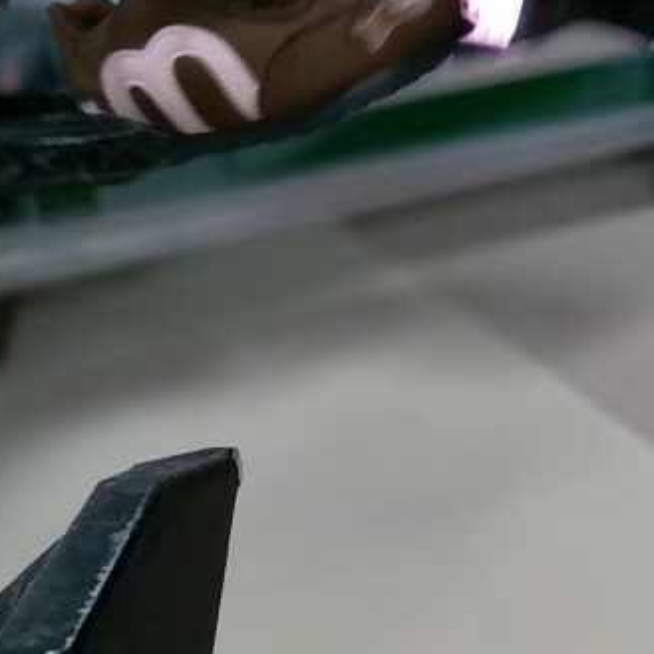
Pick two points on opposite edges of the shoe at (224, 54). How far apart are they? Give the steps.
Actual size: about 14.1 cm
Edges: (62, 54), (448, 54)
Apparent size = 448 - 62 = 386 px
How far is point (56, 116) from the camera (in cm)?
28.9
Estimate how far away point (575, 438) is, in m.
0.37
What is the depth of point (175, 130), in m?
0.28
